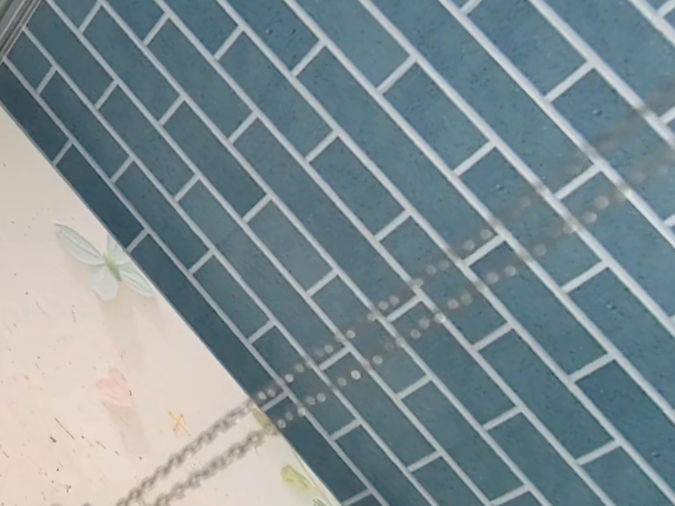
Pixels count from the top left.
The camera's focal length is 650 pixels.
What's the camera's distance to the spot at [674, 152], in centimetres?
60.8 cm

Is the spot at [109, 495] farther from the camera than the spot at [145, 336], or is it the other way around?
the spot at [145, 336]

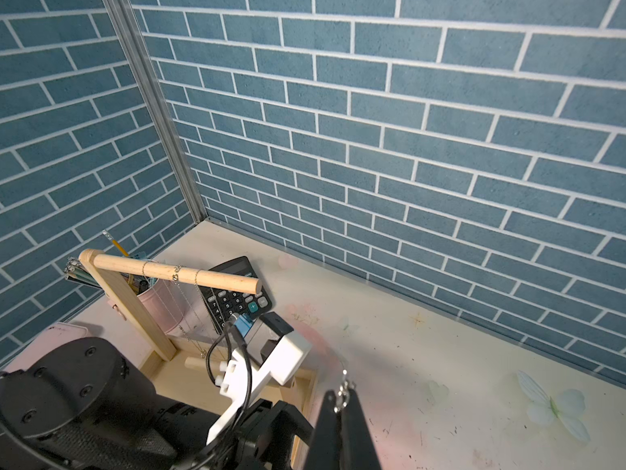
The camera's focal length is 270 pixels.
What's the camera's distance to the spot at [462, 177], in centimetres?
42.2 cm

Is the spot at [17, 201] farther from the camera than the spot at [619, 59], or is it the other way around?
the spot at [17, 201]

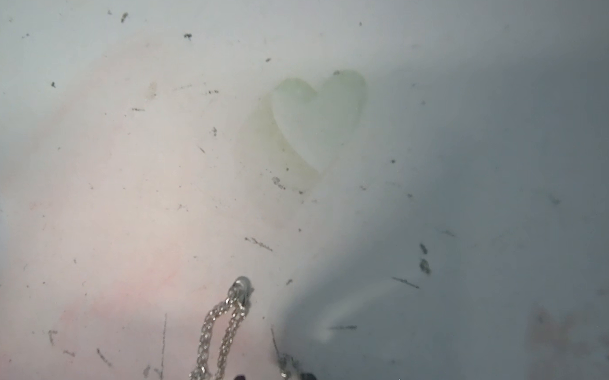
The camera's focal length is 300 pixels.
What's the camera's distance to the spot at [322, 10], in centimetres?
11.4 cm

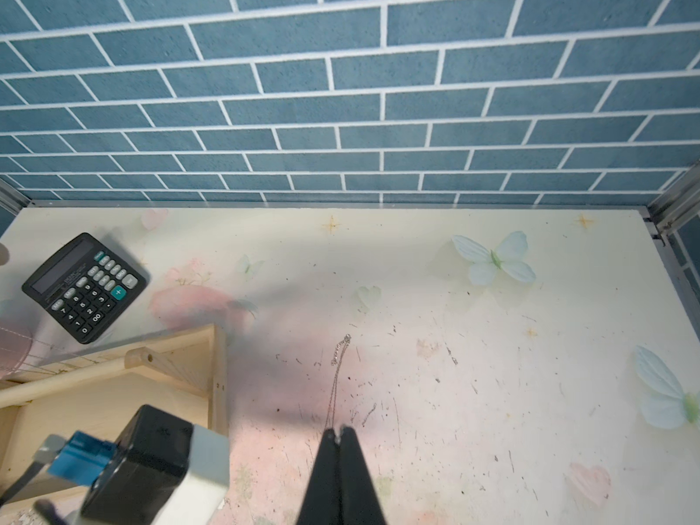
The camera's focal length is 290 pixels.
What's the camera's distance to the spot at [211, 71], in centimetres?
37.0 cm

